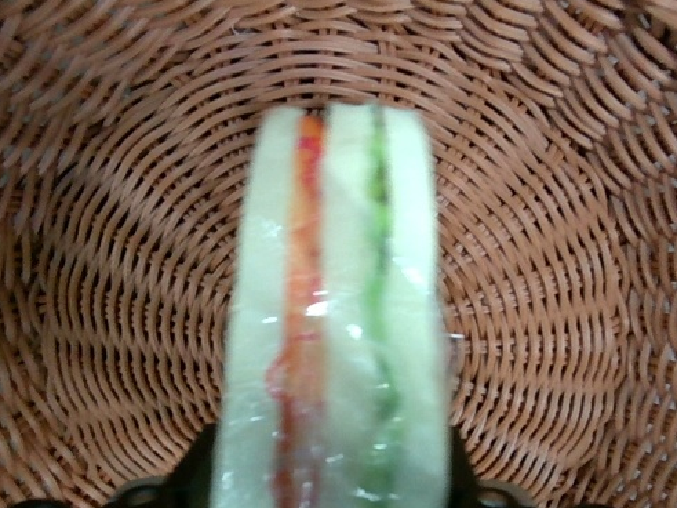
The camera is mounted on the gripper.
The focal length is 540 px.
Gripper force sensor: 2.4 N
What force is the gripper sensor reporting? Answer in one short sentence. The gripper force sensor reads 2.4 N.
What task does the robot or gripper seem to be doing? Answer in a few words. Moving a wrapped sandwich with a basket
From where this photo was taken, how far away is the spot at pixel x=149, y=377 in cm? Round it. 20 centimetres
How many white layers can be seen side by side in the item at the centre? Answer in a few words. Three white layers
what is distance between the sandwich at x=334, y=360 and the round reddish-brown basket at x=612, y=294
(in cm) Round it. 12 centimetres
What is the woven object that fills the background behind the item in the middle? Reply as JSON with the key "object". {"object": "wicker basket"}
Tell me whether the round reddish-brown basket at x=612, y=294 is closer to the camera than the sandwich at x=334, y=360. no
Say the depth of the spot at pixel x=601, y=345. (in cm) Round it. 18 centimetres
